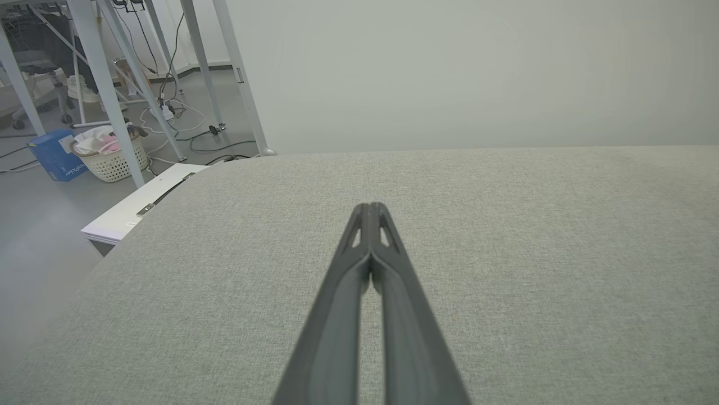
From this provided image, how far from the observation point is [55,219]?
101.4 centimetres

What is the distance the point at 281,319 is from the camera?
23.1 cm

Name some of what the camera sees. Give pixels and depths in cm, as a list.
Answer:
- laundry basket (110, 155): 110.1 cm

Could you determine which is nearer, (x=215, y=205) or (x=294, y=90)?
(x=215, y=205)

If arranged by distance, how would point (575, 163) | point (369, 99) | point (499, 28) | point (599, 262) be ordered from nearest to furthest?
point (599, 262) < point (575, 163) < point (499, 28) < point (369, 99)

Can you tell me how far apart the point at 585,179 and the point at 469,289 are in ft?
0.829

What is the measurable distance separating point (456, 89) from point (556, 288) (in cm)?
48.4

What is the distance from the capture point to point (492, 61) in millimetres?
555

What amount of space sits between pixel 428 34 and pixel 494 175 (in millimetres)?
341

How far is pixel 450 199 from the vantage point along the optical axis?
13.06 inches

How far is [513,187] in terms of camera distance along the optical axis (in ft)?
1.130

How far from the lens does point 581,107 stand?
58.5 centimetres

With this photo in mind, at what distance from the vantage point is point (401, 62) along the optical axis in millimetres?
580

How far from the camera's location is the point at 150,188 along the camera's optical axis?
2.568ft

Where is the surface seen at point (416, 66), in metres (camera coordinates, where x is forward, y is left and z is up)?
(0.580, -0.122, 0.267)

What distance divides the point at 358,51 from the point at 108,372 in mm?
610

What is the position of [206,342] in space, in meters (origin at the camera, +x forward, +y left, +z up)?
(0.221, 0.126, -0.125)

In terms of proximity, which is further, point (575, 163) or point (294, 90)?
point (294, 90)
